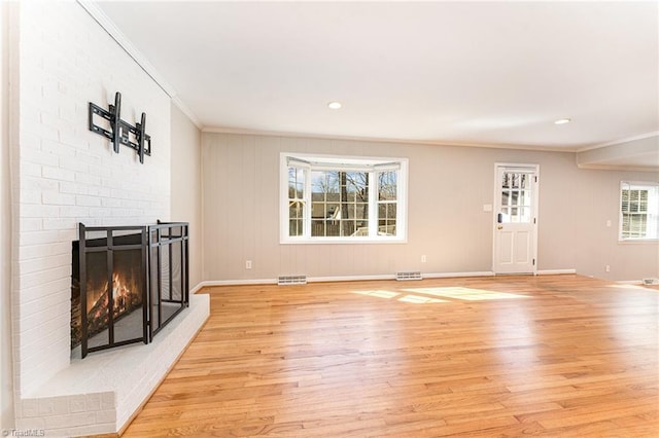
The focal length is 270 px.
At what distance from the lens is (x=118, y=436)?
1.34 m

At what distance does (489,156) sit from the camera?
4.92 metres

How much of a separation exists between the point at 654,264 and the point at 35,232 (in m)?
9.35

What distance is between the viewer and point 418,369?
195 cm

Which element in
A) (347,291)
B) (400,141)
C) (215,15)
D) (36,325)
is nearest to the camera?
(36,325)

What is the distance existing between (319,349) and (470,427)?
1.15m

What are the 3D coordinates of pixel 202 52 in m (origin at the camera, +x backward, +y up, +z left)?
(-2.13, 1.30, 0.99)

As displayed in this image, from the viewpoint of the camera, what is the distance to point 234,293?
3779 mm

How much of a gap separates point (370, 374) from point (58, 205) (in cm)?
210

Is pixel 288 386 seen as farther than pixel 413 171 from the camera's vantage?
No

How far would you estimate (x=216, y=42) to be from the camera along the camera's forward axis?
2.00 metres

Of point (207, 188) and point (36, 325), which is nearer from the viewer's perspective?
point (36, 325)

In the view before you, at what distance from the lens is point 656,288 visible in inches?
180

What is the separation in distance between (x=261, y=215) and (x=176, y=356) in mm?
2467

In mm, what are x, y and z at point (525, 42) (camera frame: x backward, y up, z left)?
(-1946, 1257, -1397)

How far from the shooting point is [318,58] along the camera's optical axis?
217cm

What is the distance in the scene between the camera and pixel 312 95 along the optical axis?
2.87 meters

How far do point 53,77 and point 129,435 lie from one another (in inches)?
73.2

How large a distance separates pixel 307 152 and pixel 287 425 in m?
3.61

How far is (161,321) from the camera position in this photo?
2.02 metres

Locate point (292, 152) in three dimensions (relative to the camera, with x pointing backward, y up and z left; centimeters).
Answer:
(-429, 104, 57)

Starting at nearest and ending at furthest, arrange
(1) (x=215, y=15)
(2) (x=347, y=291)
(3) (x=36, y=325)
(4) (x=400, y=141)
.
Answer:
(3) (x=36, y=325) < (1) (x=215, y=15) < (2) (x=347, y=291) < (4) (x=400, y=141)

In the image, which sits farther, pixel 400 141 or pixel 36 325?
pixel 400 141
